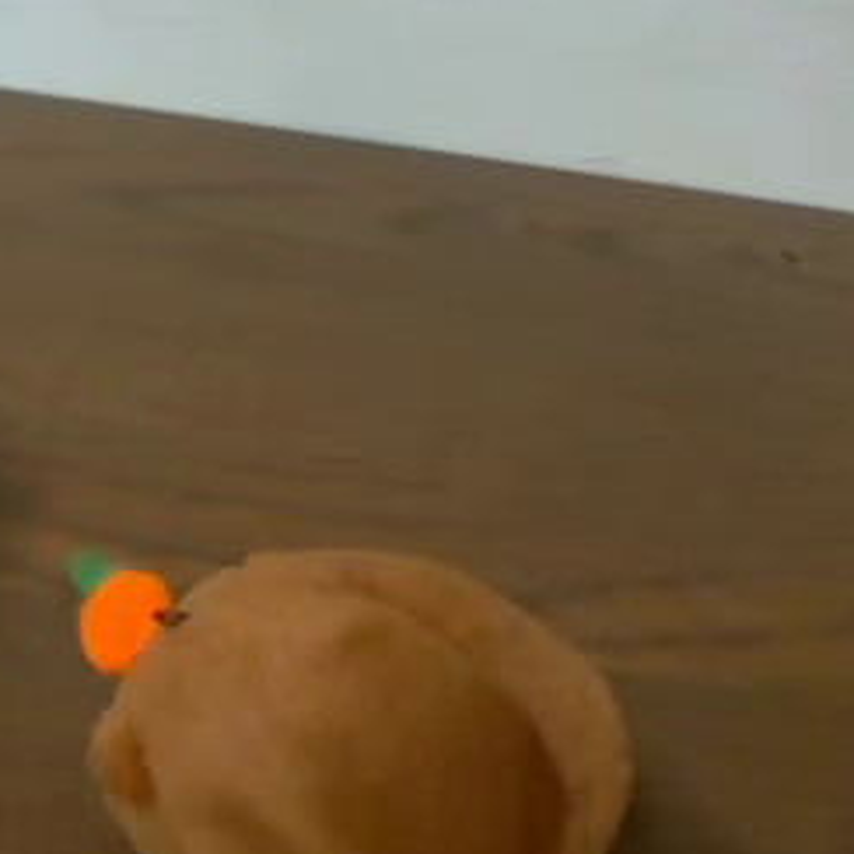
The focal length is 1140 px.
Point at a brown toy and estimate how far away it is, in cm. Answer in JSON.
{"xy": [365, 761], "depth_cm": 19.6}
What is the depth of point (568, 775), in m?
0.205
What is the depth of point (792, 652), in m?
0.335
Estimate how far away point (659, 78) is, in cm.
58.1
